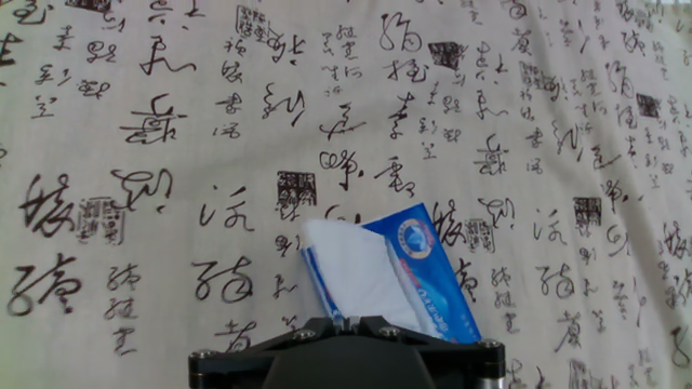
- farther from camera (the surface at (354, 168) vs the surface at (118, 90)): the surface at (354, 168)
- farther from camera (the surface at (508, 351) vs the surface at (120, 151)): the surface at (508, 351)
- the surface at (315, 18) depth (from camera): 43.7 centimetres
- distance camera to the surface at (477, 71): 49.1 centimetres
- depth at the surface at (428, 44): 47.5 centimetres
- d(the surface at (428, 44), the surface at (477, 71)): 5.8 centimetres
- the surface at (120, 151)–the surface at (118, 90) distance: 4.8 centimetres
